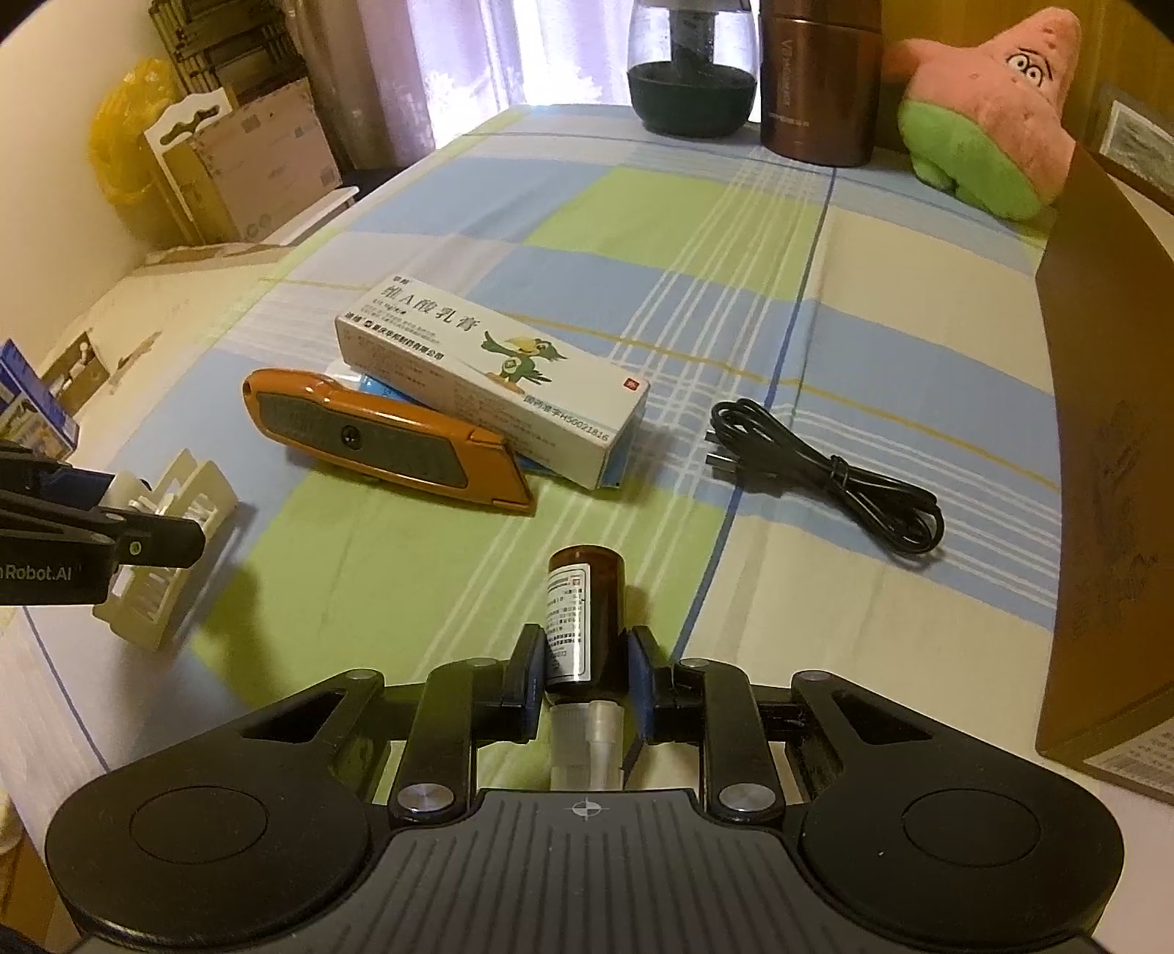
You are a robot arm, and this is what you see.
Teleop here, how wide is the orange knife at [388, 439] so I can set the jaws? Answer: About 1.3 inches, judging by the image.
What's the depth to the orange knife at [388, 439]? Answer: About 7.9 inches from the camera.
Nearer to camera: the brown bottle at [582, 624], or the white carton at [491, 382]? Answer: The brown bottle is closer.
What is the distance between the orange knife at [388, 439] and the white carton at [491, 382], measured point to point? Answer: About 1.8 inches, straight-line.
